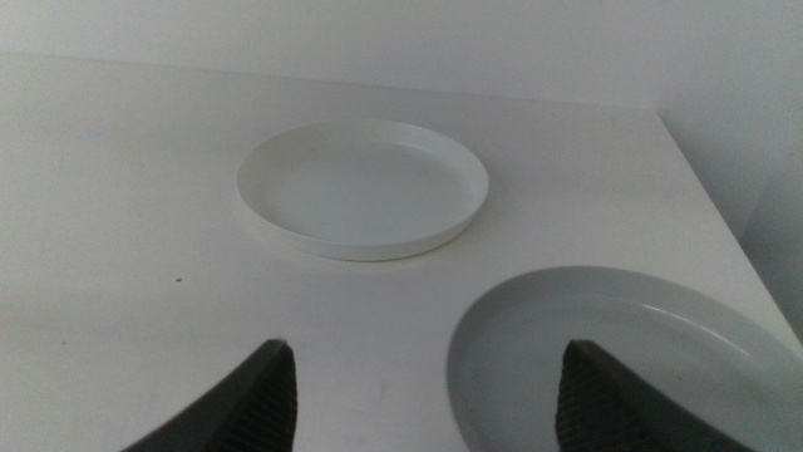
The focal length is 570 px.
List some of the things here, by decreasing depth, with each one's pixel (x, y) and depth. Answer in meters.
white round plate: [345, 190], 0.429 m
white round plate: [505, 357], 0.298 m

